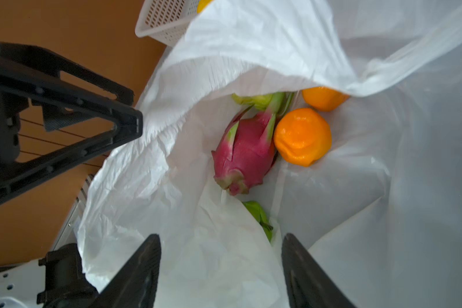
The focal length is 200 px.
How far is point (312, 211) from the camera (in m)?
0.266
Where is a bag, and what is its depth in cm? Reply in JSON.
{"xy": [249, 45], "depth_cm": 11.8}
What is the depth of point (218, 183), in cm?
28.4
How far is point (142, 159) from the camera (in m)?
0.192
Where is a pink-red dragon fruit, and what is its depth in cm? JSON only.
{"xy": [243, 154], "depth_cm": 26.3}
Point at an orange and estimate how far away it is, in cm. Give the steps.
Location: (301, 134)
Edge pixels: (284, 116), (319, 157)
Size in the image = √((319 - 284)² + (157 - 116)²) = 54 px
Real size ≈ 6.7 cm
Depth = focal length × real size / size in the image = 200 × 6.7 / 54 = 24.8 cm
